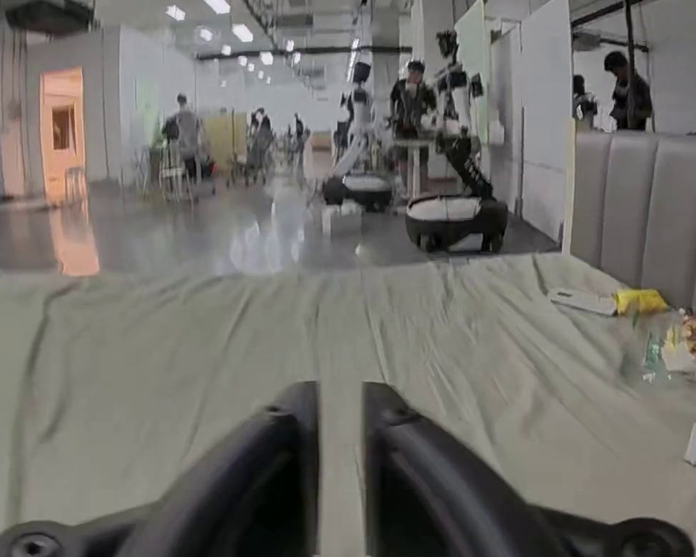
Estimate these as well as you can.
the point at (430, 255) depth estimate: 2.7 meters
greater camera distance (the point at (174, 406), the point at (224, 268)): the point at (224, 268)
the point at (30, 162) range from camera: 5.8 meters
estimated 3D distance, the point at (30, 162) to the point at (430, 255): 7.3 meters
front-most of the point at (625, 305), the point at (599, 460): the point at (599, 460)
